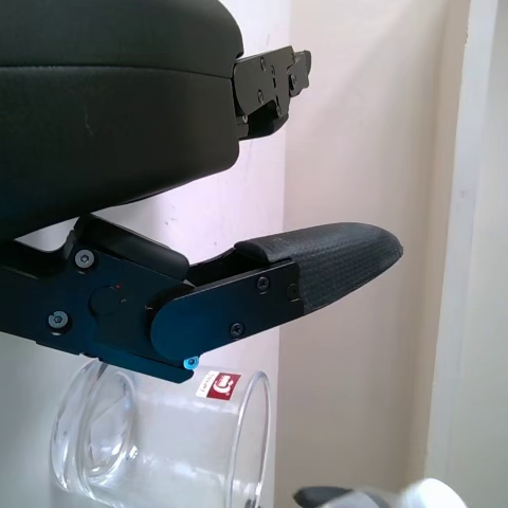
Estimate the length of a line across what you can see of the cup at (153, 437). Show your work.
Physical span ~ 7.6 cm
Edges: (52, 431), (269, 444)
Span in pixels = sqrt((269 - 52)**2 + (444 - 431)**2) = 217 px
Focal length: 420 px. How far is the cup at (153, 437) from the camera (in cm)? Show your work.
Depth = focal length * physical span / span in pixels = 420 * 7.6 / 217 = 14.7 cm
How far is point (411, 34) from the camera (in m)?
0.302
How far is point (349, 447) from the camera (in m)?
0.355
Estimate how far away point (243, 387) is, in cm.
12.6
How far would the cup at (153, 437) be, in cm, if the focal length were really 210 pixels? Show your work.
Depth = focal length * physical span / span in pixels = 210 * 7.6 / 217 = 7.4 cm
